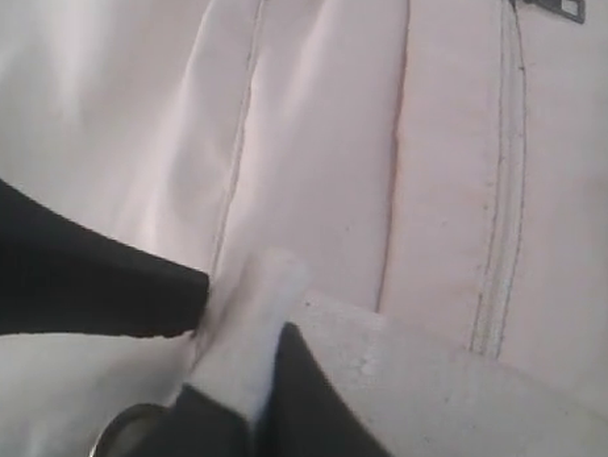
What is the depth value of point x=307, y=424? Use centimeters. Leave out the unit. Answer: 8.3
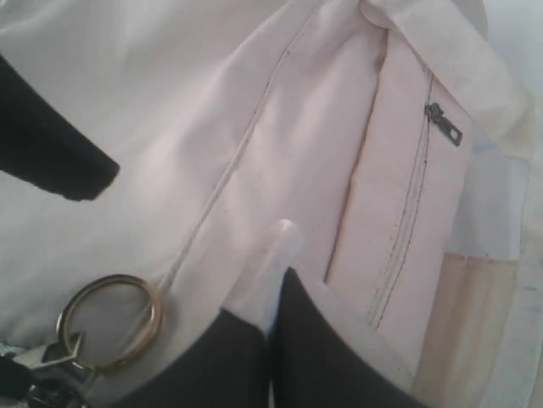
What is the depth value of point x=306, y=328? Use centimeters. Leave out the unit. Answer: 8.3
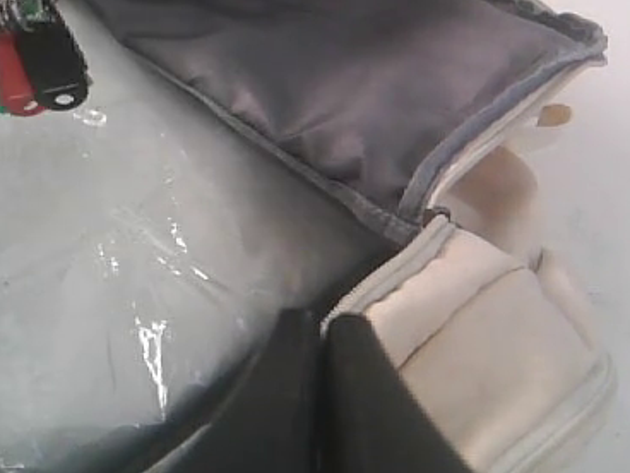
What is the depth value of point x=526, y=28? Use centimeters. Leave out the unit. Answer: 41.2
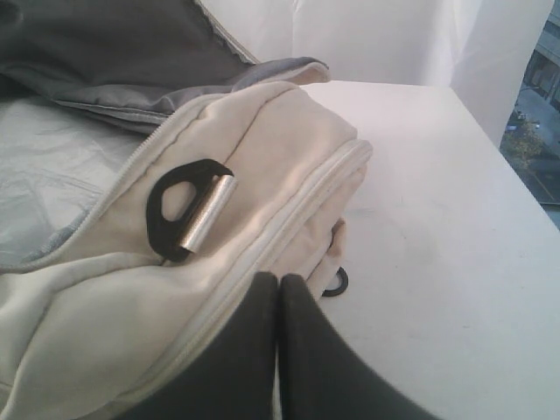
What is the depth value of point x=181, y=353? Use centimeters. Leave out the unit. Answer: 14.9
